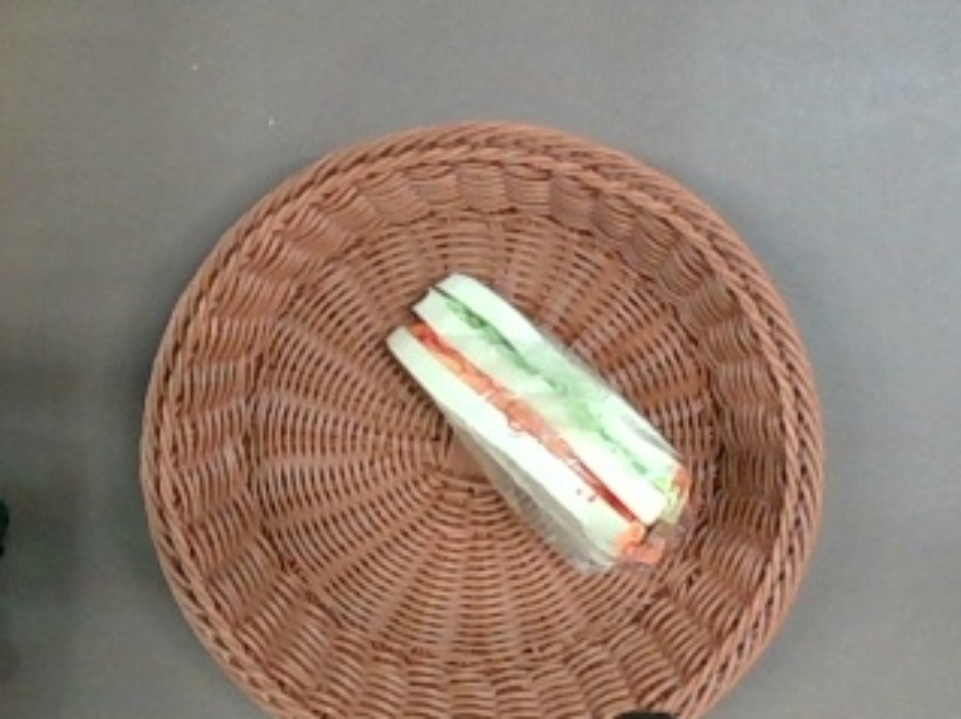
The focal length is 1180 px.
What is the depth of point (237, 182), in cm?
55.4
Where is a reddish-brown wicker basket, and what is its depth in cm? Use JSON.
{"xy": [352, 569], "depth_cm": 55.7}
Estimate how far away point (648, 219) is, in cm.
49.4
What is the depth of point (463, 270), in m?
0.54
